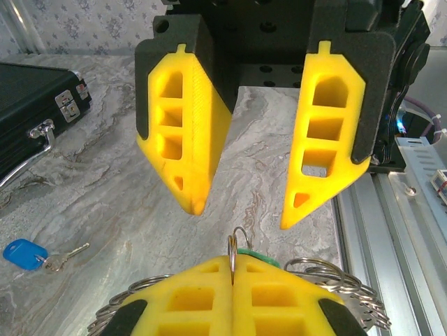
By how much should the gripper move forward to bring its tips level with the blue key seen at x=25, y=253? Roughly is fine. 12 centimetres
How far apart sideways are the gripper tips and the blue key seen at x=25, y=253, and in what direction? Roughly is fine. Left 19 centimetres
